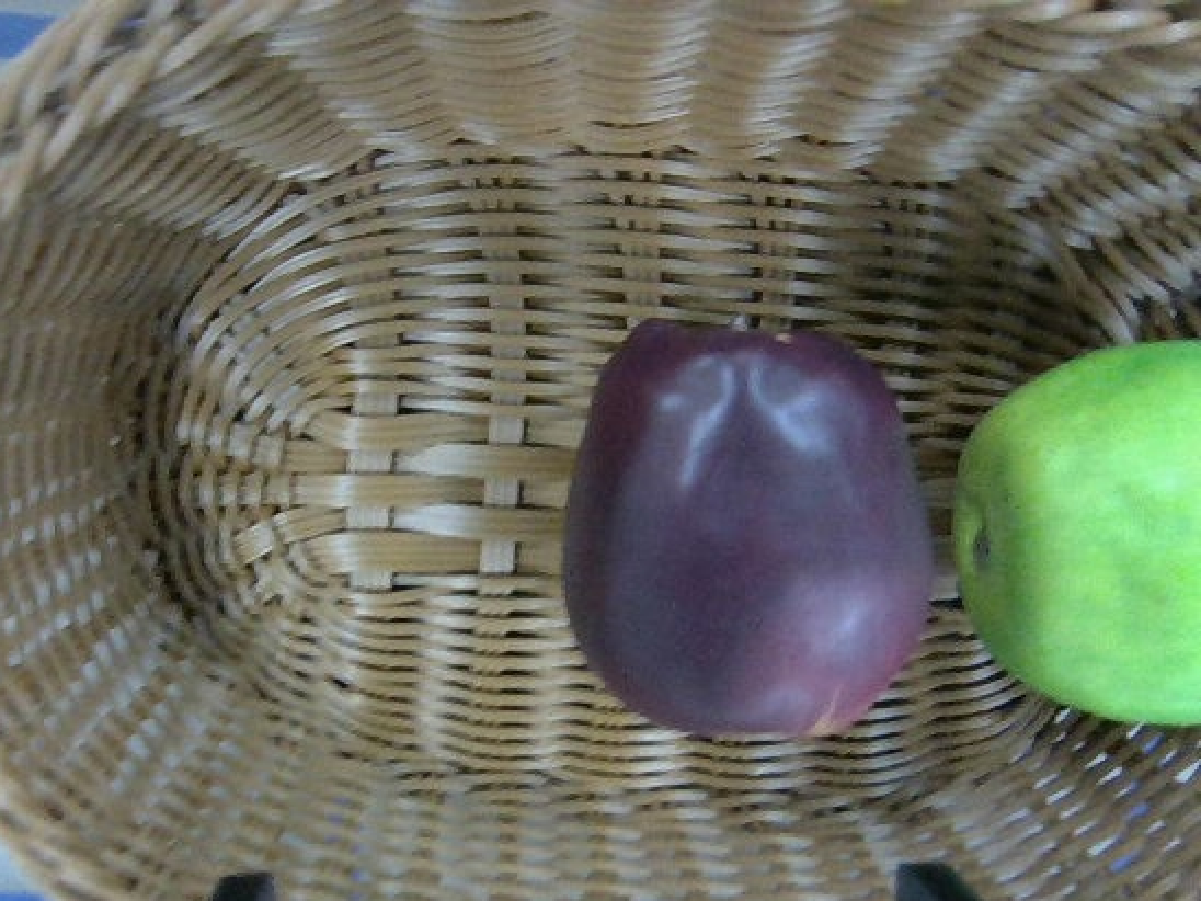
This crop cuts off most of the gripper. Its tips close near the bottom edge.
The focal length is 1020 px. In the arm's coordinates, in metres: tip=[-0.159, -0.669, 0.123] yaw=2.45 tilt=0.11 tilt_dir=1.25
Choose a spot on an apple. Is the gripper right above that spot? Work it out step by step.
Apple: at (1077, 505)
Going straight down, the gripper lands at: (534, 662)
Offset right in the picture ≈ 0.103 m
Offset up in the picture ≈ 0.050 m
Picture right, in the arm's axes = (cos(yaw), sin(yaw)) = (cos(2.45), sin(2.45)) = (-0.770, 0.638)
Picture up, in the arm's axes = (-sin(yaw), cos(yaw)) = (-0.638, -0.770)
Move = offset right * picture right + offset up * picture up = 0.103 * (-0.770, 0.638) + 0.050 * (-0.638, -0.770) = (-0.111, 0.027) m
Goal = tip + move = (-0.159, -0.669) + (-0.111, 0.027) = (-0.270, -0.642) m
Distance to move = sqrt((-0.111)^2 + 0.027^2) = 0.114 m
Lined up (within 0.02 m)? 0.114 >= 0.02, so no
